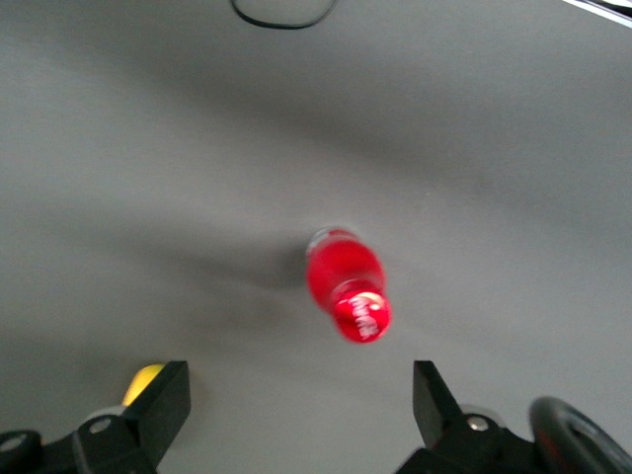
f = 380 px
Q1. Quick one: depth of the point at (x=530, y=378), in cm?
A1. 38.6 cm

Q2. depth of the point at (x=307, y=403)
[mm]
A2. 367 mm

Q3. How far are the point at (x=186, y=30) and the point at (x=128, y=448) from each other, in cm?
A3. 33.9 cm

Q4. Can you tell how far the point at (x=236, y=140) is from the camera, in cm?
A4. 33.8 cm

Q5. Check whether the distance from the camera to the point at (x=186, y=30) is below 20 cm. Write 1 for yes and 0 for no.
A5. 0

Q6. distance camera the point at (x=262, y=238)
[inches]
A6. 13.7 in

